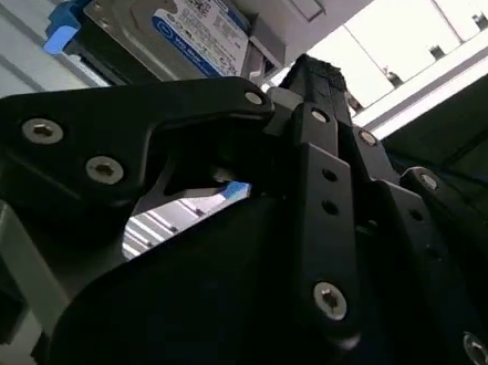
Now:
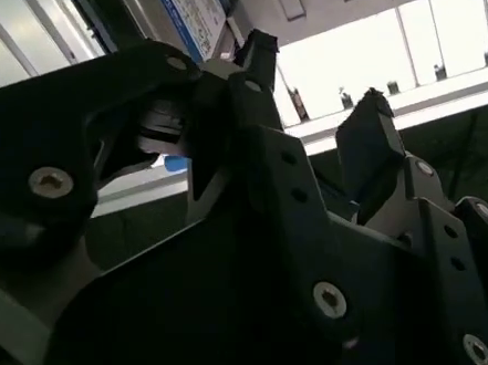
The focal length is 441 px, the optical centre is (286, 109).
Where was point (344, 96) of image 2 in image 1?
[391, 75]
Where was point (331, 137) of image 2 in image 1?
[393, 118]
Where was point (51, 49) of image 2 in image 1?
hidden
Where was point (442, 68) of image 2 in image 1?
[481, 16]
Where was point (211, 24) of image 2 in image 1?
[233, 49]
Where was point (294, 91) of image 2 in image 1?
hidden
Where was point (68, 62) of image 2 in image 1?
hidden
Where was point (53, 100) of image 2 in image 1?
on the gripper
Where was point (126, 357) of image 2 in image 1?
on the gripper
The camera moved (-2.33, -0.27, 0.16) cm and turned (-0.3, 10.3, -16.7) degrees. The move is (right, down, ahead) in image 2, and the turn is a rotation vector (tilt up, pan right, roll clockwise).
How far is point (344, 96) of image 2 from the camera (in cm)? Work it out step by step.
Match in image 1: (391, 75)
Lens distortion: small
With the camera's turn undone = (391, 75) rotated by (0.3, -10.3, 16.7) degrees = (316, 93)
Shift in x = 316 − 344 = -28 px
Pixels from centre = 316 − 286 = 30 px
Depth = (focal length × move right − pixels from centre × move ahead) ÷ shift = (441 × (-2.33) − 30 × 0.16) ÷ (-28) = (-1027.53 − 4.8) ÷ (-28) = -1032.33 ÷ (-28) = 36.9 cm
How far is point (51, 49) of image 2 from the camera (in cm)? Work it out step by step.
Match in image 1: hidden, so can't triangulate
Depth ≈ 35.2 cm
